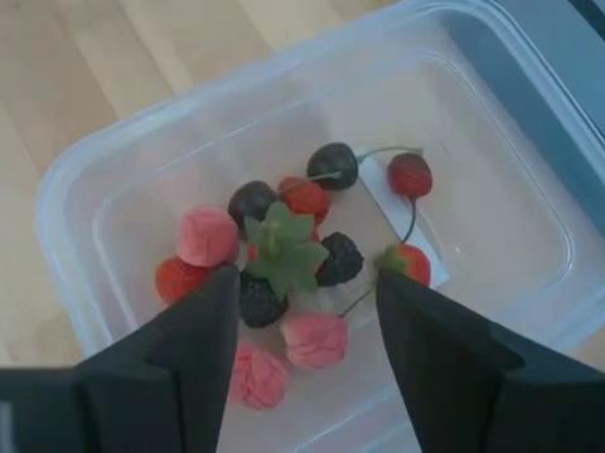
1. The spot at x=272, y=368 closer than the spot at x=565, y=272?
Yes.
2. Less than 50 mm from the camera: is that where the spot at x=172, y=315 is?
No.
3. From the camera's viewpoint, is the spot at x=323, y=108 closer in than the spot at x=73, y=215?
No.
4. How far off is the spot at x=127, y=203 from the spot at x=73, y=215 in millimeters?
Around 26 mm.
